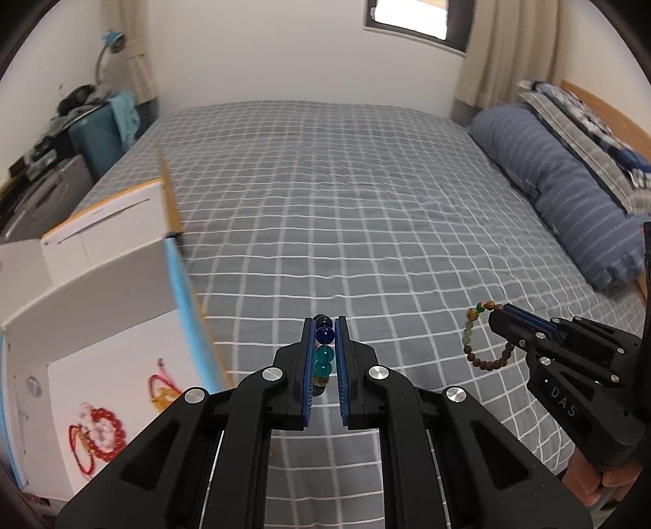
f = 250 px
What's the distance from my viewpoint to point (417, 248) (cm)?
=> Approximately 42.8 cm.
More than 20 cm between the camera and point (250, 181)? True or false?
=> true
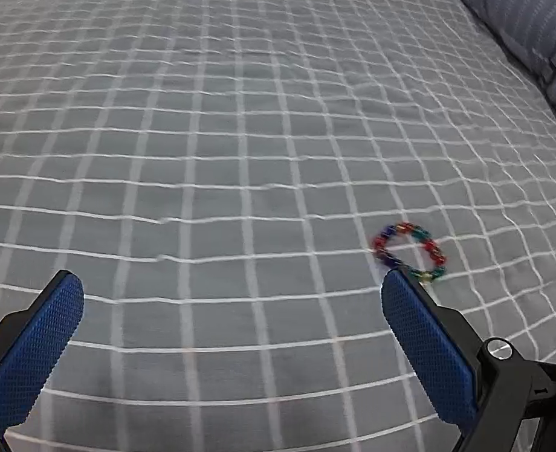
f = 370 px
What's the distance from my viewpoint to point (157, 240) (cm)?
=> Approximately 27.9 cm.
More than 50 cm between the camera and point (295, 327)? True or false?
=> false
